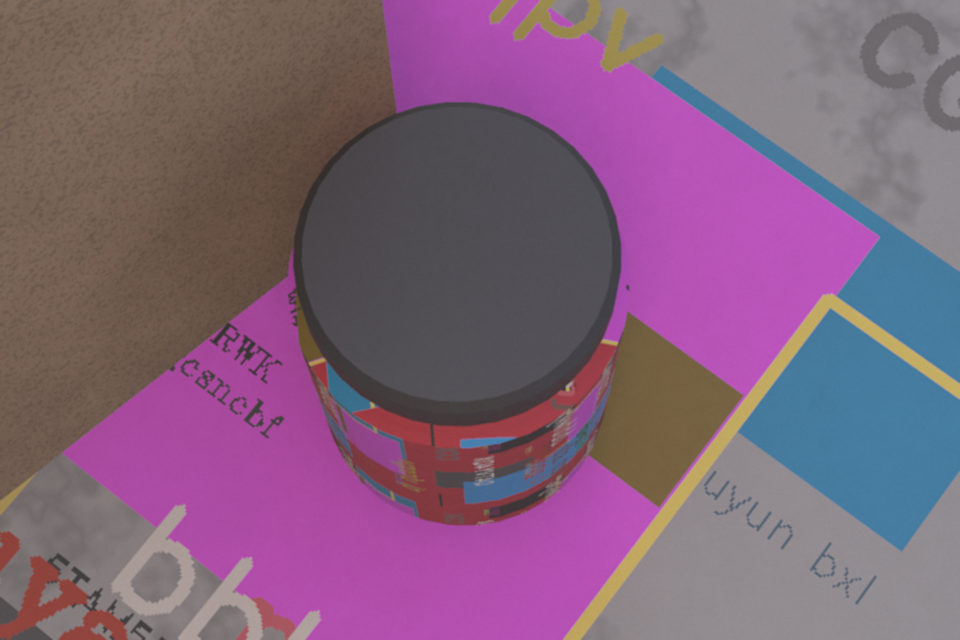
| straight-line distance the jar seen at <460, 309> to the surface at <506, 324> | 1 centimetre |
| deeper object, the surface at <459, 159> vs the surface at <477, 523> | the surface at <477, 523> |
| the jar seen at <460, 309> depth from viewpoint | 38 centimetres |
